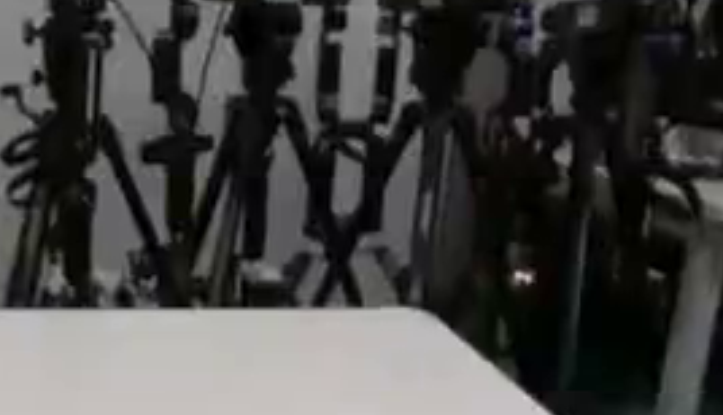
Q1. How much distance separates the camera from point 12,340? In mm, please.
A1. 586 mm.

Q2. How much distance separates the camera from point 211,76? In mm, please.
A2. 1573 mm.

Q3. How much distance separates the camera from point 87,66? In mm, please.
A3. 1000 mm.

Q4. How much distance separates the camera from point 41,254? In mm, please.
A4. 1106 mm.

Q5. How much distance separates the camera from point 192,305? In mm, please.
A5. 1194 mm.

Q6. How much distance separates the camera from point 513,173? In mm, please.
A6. 1399 mm.

